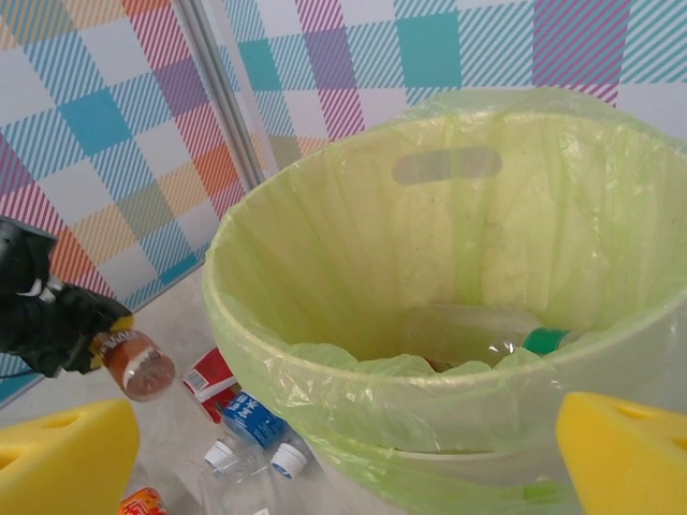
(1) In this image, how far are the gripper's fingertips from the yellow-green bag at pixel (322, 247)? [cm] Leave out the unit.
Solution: 27.4
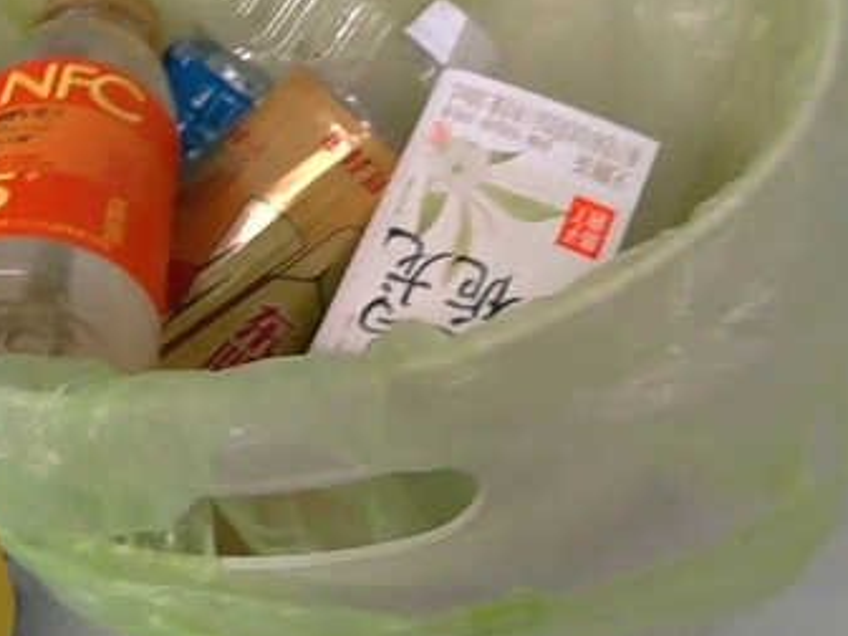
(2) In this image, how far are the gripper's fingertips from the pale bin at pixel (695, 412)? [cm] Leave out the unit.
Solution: 9.6
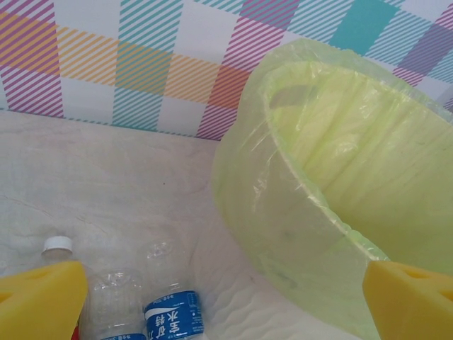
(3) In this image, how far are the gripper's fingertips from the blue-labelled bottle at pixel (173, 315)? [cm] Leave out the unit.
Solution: 25.1
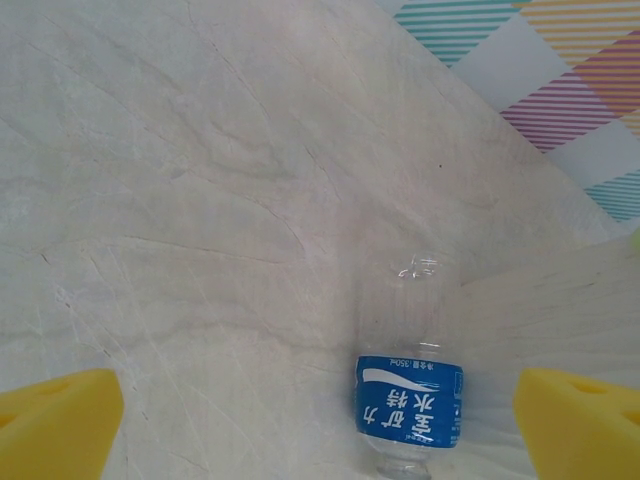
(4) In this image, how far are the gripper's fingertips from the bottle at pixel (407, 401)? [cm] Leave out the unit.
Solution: 15.4
